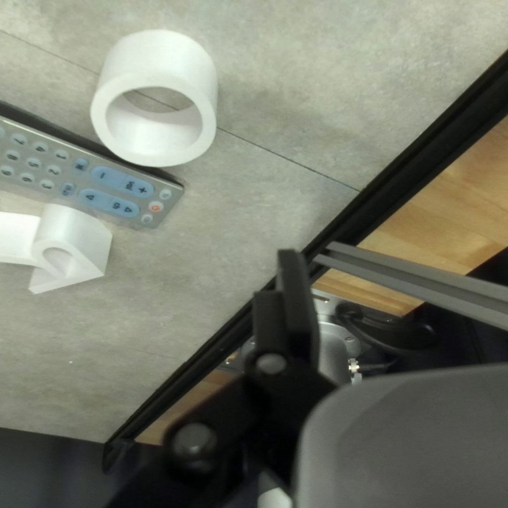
<question>Camera-to-white roll near [157, 59] range (millimetres)?</question>
<answer>254 millimeters.</answer>
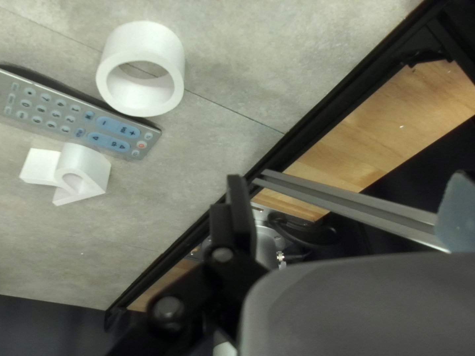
<question>Camera-to-remote near [19, 94] range (millimetres)?</question>
<answer>289 millimeters.</answer>
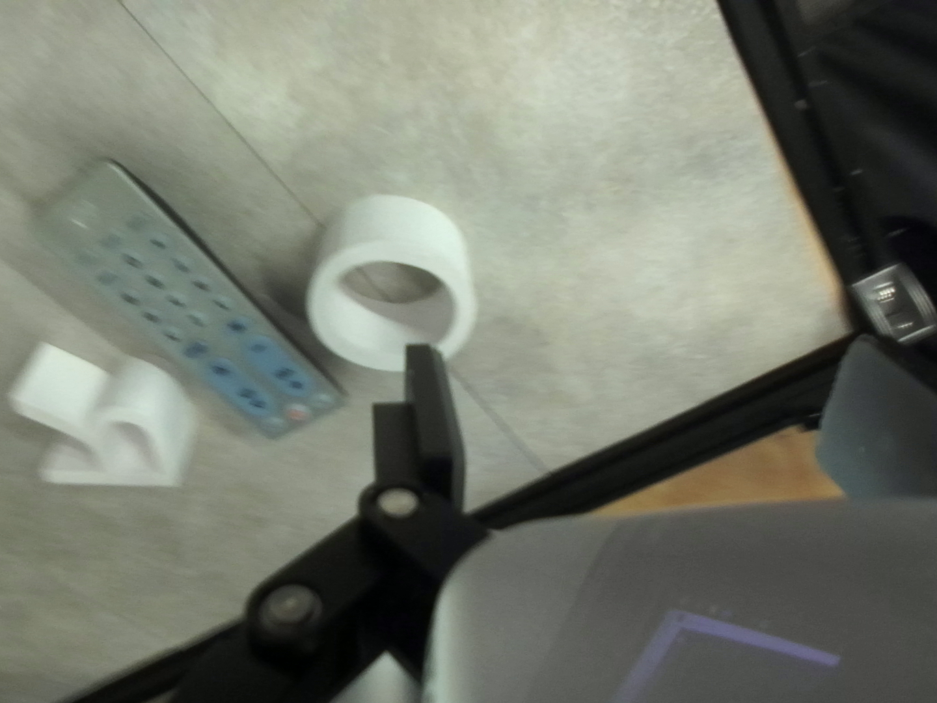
<question>Camera-to-black bar near [770, 403] range (millimetres)?</question>
<answer>337 millimeters.</answer>
